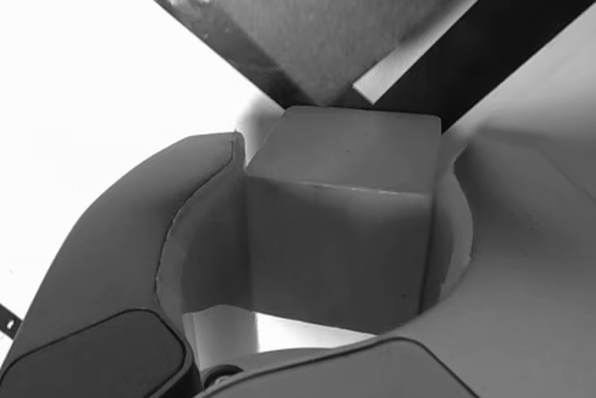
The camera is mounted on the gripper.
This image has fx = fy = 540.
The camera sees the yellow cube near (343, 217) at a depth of one hundred eight millimetres.
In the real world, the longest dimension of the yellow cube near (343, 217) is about fifty-four millimetres.
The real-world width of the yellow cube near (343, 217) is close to thirty-seven millimetres.
